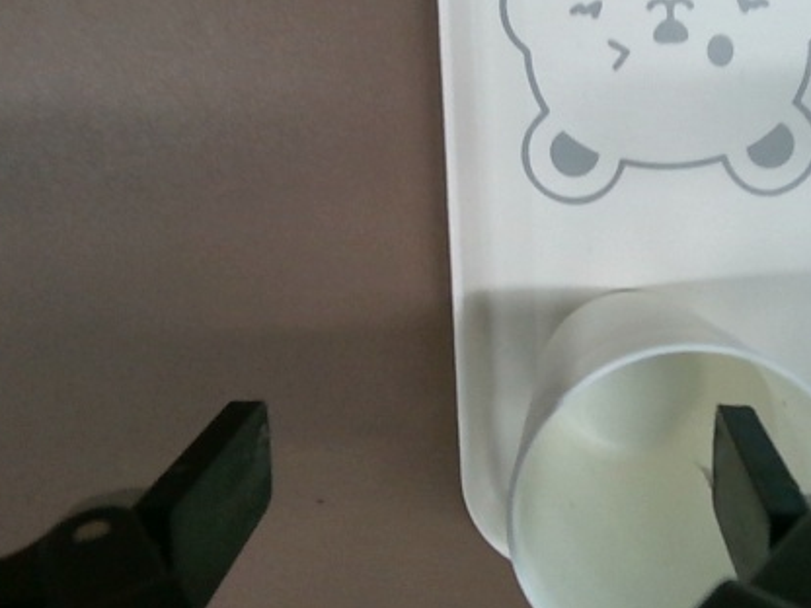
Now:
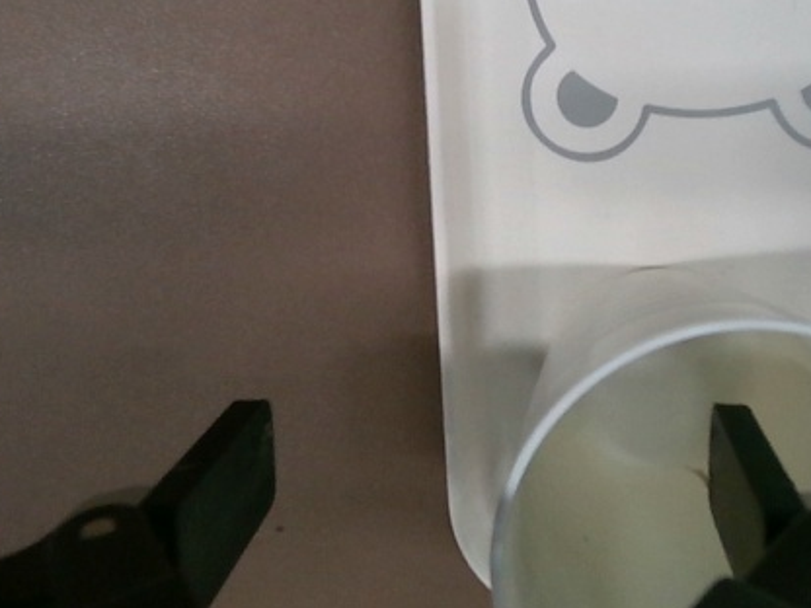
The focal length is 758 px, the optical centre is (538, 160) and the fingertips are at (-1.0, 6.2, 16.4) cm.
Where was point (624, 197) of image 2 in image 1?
[604, 233]
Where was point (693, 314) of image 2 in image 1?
[659, 337]
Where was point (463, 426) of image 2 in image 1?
[474, 423]
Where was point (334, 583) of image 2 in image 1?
[365, 546]
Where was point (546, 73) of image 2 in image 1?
[542, 133]
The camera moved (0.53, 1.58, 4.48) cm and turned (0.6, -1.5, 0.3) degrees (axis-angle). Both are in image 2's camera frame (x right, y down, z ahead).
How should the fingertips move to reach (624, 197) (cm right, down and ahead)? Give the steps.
Same point in image 1: (604, 233)
Lens distortion: small
With the camera's turn undone = (604, 233) rotated by (-0.6, 1.5, -0.3) degrees = (625, 241)
Disparity in y = 241 − 197 = 44 px
Pixels from centre = 241 − 160 = 81 px
Depth = (focal length × move down − pixels from centre × move ahead) ÷ disparity = (758 × 1.58 − 81 × 4.48) ÷ 44 = (1197.64 − 362.88) ÷ 44 = 834.76 ÷ 44 = 19.0 cm
Right of the camera = (x − centre x) × depth ÷ focal length = (624 − 538) × 19.0 ÷ 758 = 2.2 cm
Down from the camera = (y − centre y) × depth ÷ focal length = (197 − 160) × 19.0 ÷ 758 = 0.9 cm
From the fingertips = (right, down, depth) − fingertips = (2.2, 0.9, 19.0) − (-1.0, 6.2, 16.4) = (3.2, -5.3, 2.6) cm
Would closing now pinch that exact spot? no
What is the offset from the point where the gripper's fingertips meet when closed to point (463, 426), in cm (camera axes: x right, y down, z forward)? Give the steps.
Same point in image 1: (474, 423)
Lens distortion: small
With the camera's turn undone = (474, 423) rotated by (-0.6, 1.5, -0.3) degrees = (495, 432)
Disparity in x = 495 − 463 = 32 px
Pixels from centre = 495 − 538 = -43 px
Depth = (focal length × move right − pixels from centre × move ahead) ÷ disparity = (758 × 0.53 − (-43) × 4.48) ÷ 32 = (401.74 − (-192.64)) ÷ 32 = 594.38 ÷ 32 = 18.6 cm
Right of the camera = (x − centre x) × depth ÷ focal length = (463 − 538) × 18.6 ÷ 758 = -1.8 cm
Down from the camera = (y − centre y) × depth ÷ focal length = (426 − 160) × 18.6 ÷ 758 = 6.5 cm
From the fingertips = (right, down, depth) − fingertips = (-1.8, 6.5, 18.6) − (-1.0, 6.2, 16.4) = (-0.8, 0.3, 2.2) cm
Would closing now pinch that exact spot? no
